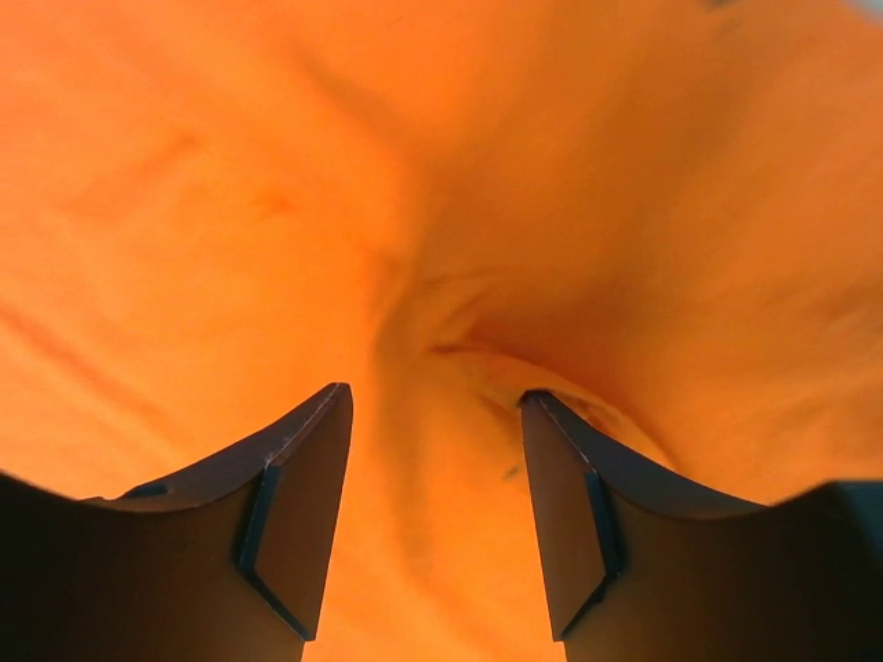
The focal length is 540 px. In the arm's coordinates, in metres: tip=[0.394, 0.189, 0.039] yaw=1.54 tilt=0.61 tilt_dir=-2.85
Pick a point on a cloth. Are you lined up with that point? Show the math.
Cloth: at (278, 179)
Spot straight below the gripper: (448, 370)
Error right in the picture ≈ -0.052 m
Error up in the picture ≈ 0.055 m
Picture right, in the arm's axes = (cos(yaw), sin(yaw)) = (cos(1.54), sin(1.54)) = (0.031, 1.000)
Picture up, in the arm's axes = (-sin(yaw), cos(yaw)) = (-1.000, 0.031)
Move = error right × picture right + error up × picture up = -0.052 × (0.031, 1.000) + 0.055 × (-1.000, 0.031) = (-0.057, -0.050) m
Target = tip + move = (0.394, 0.189) + (-0.057, -0.050) = (0.337, 0.139) m
Length of the move = √((-0.057)² + (-0.050)²) = 0.076 m
Lined up (within 0.02 m)? 0.076 ≥ 0.02, so no
